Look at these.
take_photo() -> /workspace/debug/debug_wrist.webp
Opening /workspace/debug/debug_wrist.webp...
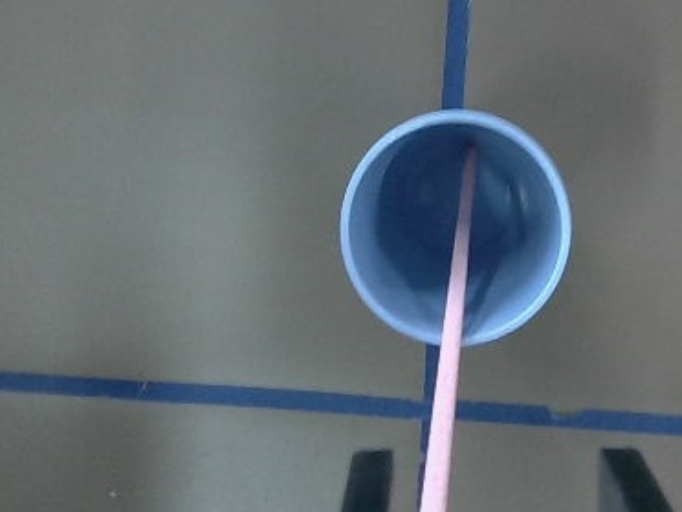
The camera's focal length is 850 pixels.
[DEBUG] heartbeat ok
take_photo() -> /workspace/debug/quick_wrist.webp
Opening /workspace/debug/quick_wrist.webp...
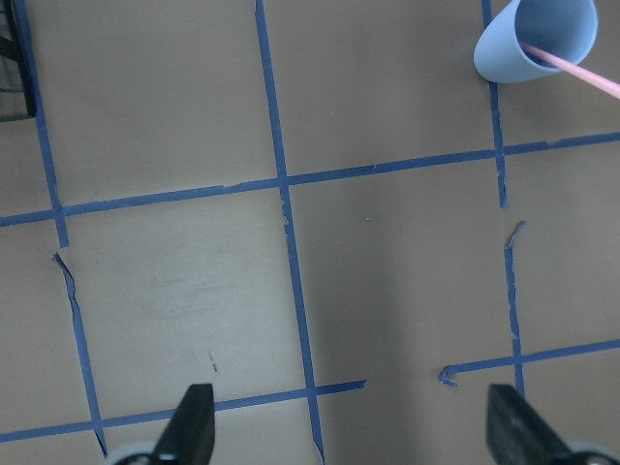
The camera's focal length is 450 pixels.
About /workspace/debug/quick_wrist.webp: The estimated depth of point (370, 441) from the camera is 52 centimetres.
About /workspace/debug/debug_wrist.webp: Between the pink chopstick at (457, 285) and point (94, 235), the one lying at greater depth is point (94, 235).
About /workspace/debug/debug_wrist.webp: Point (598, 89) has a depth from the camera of 37 centimetres.
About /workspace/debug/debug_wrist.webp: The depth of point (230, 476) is 43 centimetres.
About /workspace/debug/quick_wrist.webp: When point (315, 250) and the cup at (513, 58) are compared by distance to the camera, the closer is the cup at (513, 58).
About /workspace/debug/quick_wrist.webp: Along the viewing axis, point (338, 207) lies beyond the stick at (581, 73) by 12 centimetres.
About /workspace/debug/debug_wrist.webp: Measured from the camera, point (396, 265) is 35 centimetres away.
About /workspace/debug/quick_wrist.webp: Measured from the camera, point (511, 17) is 38 centimetres away.
